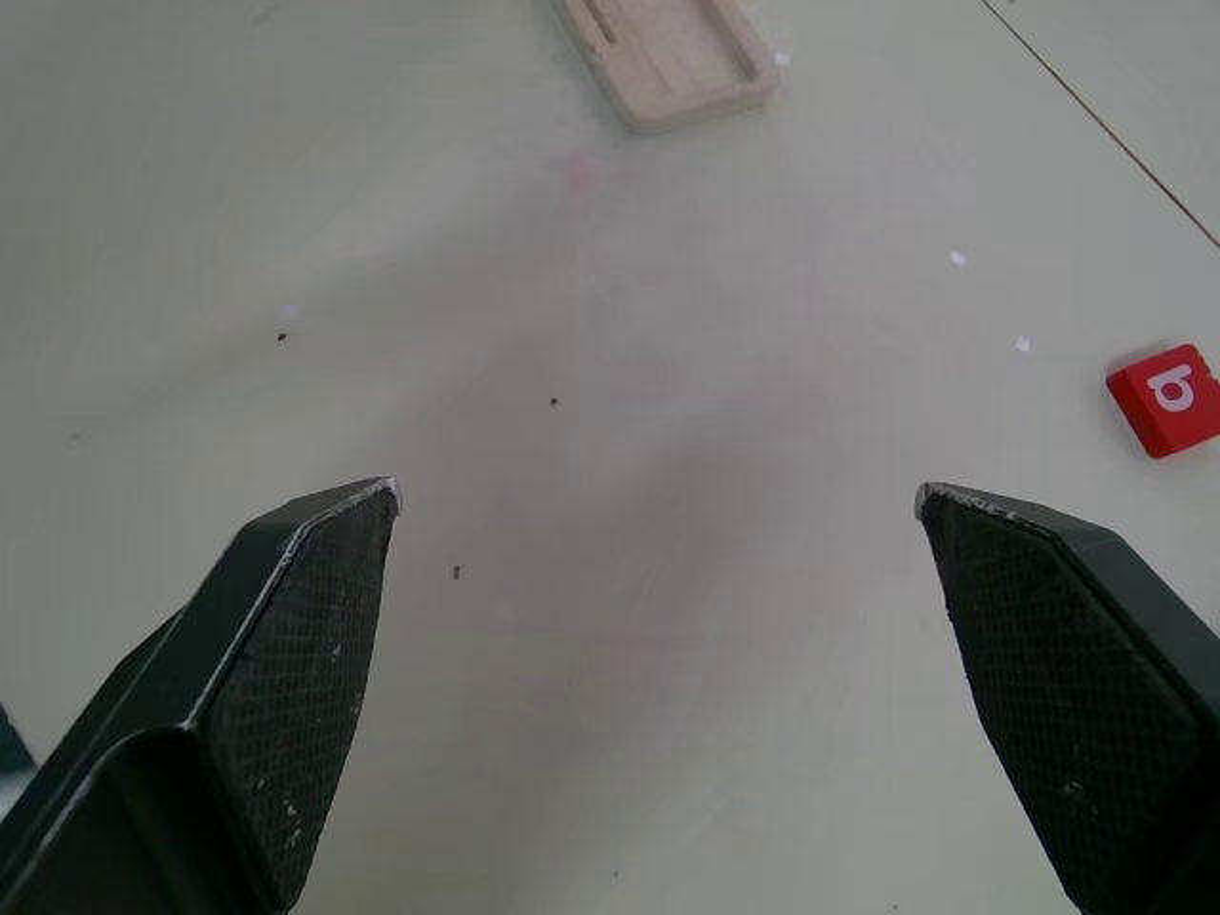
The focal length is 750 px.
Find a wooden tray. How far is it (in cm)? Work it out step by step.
Location: (675, 61)
Opposite edges: (591, 65), (774, 65)
Apparent size = 774 - 591 = 183 px
Actual size ≈ 6.2 cm
Depth = focal length · actual size / apparent size = 750 · 6.2 / 183 = 25.4 cm
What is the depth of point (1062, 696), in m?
0.07
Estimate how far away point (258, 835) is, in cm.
6.2
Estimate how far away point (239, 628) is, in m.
0.06
